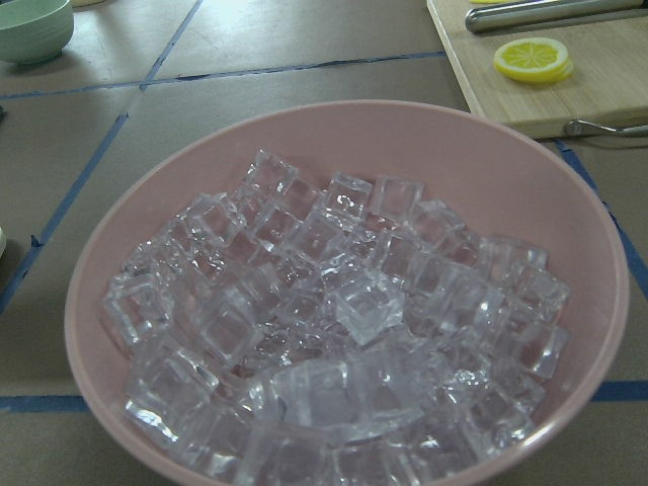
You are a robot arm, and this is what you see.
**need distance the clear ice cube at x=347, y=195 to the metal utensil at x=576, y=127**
I'd say 22.0 centimetres.

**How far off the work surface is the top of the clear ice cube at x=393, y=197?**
It reaches 6.8 centimetres.

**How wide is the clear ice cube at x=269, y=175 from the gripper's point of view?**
About 2.3 centimetres.

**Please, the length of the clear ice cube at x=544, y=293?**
2.5 centimetres end to end.

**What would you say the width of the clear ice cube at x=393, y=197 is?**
About 2.4 centimetres, judging by the image.

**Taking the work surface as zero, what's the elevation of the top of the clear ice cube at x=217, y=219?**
It reaches 7.7 centimetres.

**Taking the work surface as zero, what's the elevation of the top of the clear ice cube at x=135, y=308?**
It reaches 8.6 centimetres.

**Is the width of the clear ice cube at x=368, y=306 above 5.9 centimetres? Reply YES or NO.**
NO

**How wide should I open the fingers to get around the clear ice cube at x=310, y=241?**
About 1.8 centimetres.

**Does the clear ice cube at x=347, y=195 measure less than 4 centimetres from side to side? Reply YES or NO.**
YES

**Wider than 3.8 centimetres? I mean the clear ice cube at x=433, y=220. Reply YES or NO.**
NO

